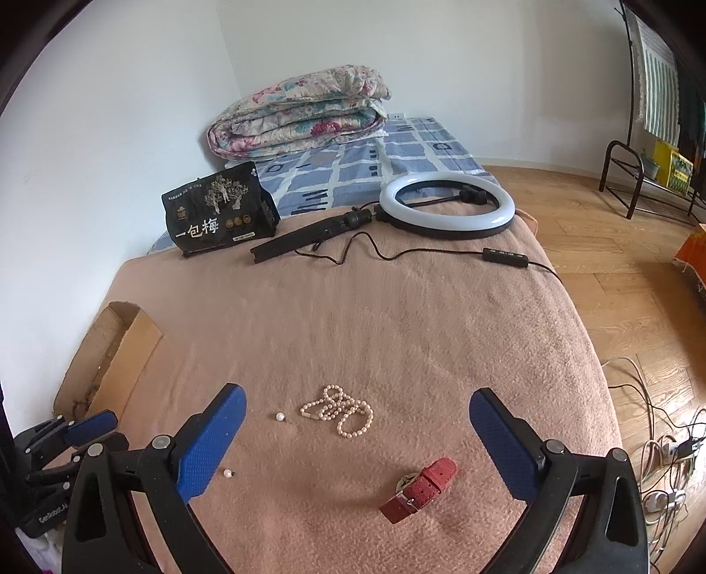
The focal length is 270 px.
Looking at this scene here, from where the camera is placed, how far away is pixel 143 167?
23.83 inches

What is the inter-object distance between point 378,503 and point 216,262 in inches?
18.84

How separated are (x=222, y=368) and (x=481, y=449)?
11.91 inches

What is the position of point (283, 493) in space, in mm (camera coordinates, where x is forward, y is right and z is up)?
(200, -66, -171)

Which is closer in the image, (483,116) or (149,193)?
(149,193)

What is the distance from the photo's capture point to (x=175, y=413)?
0.269 meters

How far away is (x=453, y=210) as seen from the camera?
438 mm

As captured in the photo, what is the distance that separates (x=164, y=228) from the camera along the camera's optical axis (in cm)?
74.4

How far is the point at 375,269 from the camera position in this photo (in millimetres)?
374

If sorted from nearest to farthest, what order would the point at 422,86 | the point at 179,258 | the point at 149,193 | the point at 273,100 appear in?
1. the point at 179,258
2. the point at 149,193
3. the point at 273,100
4. the point at 422,86

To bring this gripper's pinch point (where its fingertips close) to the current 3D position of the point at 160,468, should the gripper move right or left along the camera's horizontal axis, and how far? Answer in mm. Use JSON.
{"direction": "left", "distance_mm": 56}

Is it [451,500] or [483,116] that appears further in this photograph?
[483,116]

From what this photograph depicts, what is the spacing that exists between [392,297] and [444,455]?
19.5cm

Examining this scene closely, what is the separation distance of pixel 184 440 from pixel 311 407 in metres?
0.198

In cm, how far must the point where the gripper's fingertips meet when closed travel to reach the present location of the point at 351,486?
13.8

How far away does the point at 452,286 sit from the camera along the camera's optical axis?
1.080 feet

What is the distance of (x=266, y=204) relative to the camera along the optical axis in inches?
18.07

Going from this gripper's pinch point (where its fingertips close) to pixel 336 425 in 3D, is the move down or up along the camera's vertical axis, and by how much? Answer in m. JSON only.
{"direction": "down", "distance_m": 0.076}

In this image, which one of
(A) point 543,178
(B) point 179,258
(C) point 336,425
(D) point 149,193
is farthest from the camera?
(A) point 543,178

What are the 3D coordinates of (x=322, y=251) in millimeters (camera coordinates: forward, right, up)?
(428, -52, 90)

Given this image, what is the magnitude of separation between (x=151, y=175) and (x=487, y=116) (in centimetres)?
161.5

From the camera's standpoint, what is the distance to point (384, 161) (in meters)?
0.706

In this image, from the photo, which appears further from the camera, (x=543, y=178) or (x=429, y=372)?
(x=543, y=178)

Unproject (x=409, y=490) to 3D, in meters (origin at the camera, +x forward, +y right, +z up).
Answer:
(0.148, 0.036, -0.122)

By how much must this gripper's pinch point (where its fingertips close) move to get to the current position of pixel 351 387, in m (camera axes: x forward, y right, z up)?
(0.135, -0.005, -0.044)

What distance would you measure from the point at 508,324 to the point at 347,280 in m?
0.218

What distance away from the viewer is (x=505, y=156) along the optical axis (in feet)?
4.141
